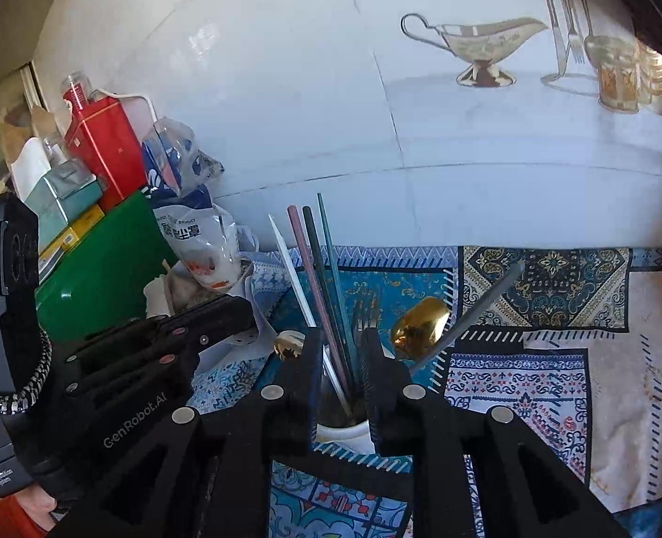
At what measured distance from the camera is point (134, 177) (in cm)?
39.8

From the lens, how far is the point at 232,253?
1.129 ft

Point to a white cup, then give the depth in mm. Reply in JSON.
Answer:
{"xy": [341, 432], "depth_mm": 185}

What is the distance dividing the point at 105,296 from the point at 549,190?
60.5 cm

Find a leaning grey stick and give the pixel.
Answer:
[481,308]

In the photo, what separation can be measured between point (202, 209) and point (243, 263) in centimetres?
9.3

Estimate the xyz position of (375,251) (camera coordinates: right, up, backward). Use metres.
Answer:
(0.059, 0.023, -0.375)

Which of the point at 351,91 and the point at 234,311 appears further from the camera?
the point at 351,91

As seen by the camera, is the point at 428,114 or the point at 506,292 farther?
the point at 506,292

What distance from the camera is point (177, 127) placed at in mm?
290

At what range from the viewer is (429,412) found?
68mm

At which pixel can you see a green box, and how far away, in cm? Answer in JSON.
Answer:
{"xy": [98, 266], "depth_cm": 33.8}

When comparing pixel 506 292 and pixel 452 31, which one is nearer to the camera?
pixel 452 31

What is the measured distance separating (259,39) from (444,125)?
21.3 centimetres

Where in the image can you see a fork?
(365, 313)

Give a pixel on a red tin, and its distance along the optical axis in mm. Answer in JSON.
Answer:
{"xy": [108, 145], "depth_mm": 341}

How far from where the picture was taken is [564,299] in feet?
0.873

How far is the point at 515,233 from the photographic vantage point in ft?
0.923

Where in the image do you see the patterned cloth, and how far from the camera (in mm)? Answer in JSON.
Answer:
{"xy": [556, 378], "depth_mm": 217}

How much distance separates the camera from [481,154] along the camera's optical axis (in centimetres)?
23.9

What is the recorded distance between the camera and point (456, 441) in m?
0.056

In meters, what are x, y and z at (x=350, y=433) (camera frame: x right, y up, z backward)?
(0.014, -0.119, -0.183)

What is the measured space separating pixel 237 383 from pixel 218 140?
332 millimetres
